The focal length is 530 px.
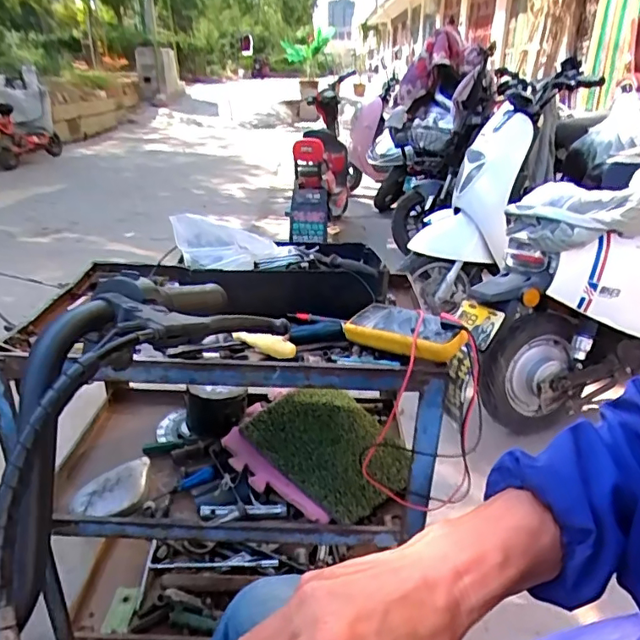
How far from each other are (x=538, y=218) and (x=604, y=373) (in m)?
0.502

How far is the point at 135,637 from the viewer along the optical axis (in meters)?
0.958

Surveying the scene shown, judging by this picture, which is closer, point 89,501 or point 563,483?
point 563,483

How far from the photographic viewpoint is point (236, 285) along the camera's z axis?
0.796 metres

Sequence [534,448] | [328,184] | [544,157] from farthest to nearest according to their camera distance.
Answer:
[328,184]
[544,157]
[534,448]

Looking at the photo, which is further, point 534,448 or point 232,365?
point 534,448

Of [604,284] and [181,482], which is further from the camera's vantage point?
[604,284]

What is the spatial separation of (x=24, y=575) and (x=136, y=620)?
84.8 centimetres

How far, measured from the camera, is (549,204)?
1.455 m

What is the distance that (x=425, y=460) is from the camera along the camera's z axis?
0.766 metres

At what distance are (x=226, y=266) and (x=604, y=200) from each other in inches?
43.34

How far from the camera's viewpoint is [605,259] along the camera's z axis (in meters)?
1.431

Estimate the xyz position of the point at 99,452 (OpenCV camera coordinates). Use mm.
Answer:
(-428, 257, 1028)

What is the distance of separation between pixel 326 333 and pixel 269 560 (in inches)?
22.49

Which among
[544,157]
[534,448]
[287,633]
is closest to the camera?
[287,633]

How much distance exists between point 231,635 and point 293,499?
16.10 inches

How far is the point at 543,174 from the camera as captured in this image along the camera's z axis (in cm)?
226.4

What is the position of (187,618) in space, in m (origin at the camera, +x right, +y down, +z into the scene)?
(-0.250, 0.563, 1.001)

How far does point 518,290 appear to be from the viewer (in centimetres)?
146.8

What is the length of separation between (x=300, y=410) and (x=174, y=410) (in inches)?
11.50

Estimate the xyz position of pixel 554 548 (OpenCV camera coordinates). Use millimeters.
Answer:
(150, 146, 339)

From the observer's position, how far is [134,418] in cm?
111.5

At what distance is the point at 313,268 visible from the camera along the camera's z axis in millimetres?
828
